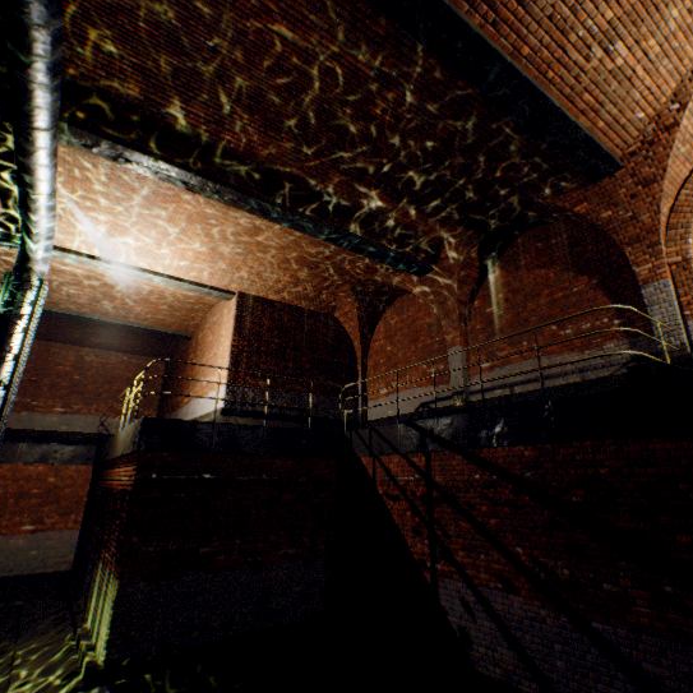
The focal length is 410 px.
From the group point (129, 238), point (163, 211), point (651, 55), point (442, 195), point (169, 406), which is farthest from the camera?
point (169, 406)

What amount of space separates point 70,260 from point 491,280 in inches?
450

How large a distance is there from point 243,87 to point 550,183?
622 centimetres

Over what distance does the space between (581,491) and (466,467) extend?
2182 millimetres

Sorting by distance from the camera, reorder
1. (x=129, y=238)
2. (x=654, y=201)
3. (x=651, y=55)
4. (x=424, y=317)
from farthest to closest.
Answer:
(x=424, y=317) → (x=129, y=238) → (x=654, y=201) → (x=651, y=55)

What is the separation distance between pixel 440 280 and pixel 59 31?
9133 mm

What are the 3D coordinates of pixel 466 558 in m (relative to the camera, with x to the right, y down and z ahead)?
(2.20, 3.82, 7.52)

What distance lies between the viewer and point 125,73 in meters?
6.33

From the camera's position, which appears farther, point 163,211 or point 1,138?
point 163,211

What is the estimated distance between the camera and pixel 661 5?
200 inches

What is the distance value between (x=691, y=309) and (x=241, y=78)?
860 centimetres

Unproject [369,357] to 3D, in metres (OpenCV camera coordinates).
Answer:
(0.89, 0.39, 15.07)

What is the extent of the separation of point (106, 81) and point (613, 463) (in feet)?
31.5

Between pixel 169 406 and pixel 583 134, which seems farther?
pixel 169 406

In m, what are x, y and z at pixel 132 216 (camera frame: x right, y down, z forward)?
(-5.20, -3.20, 10.06)

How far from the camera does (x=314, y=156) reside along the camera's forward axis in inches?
311

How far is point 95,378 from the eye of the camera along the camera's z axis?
19295mm

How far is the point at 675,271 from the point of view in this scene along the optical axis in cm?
721

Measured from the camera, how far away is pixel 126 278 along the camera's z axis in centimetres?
1307

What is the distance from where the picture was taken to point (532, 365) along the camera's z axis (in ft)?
31.0

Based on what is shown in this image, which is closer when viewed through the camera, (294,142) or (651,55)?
(651,55)

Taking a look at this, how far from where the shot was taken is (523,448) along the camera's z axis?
6911mm

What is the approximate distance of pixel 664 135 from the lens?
6.70 metres
